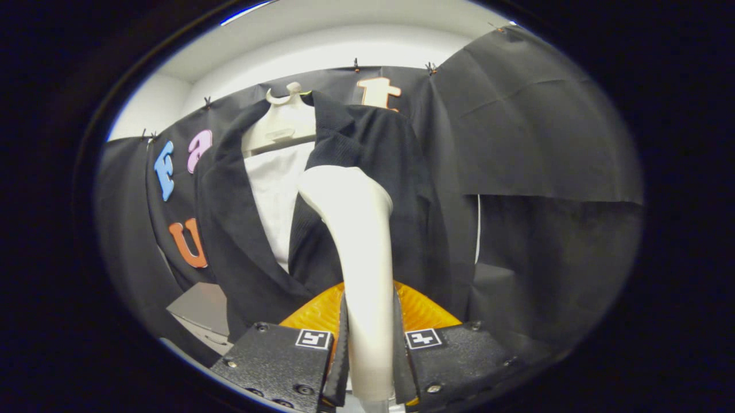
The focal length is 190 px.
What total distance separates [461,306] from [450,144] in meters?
0.941

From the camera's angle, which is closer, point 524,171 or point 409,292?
point 409,292

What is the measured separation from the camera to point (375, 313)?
96 mm

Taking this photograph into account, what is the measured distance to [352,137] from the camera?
9.12 inches

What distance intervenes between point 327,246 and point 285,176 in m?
0.121

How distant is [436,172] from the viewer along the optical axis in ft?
2.654

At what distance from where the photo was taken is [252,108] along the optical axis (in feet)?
0.738

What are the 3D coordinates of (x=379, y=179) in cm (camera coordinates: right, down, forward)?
(0.9, -4.5, 24.0)

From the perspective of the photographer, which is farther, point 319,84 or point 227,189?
point 319,84

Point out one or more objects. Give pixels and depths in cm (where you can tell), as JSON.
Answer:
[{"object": "dark jacket", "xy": [379, 172], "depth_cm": 24.1}, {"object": "white hanger", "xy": [284, 123]}, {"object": "white garment steamer", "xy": [358, 229], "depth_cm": 12.3}, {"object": "white shirt", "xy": [275, 194], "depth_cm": 22.3}]

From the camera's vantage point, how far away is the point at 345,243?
0.122 meters

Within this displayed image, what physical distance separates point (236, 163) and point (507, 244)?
2.921ft

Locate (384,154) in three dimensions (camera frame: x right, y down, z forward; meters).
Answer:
(0.016, -0.088, 0.244)

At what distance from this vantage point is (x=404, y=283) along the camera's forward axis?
0.796 feet

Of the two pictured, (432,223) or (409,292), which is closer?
(409,292)

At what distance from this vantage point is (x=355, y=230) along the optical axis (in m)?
0.123

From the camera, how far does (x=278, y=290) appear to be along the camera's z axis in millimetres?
217

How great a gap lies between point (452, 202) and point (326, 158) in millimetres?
687
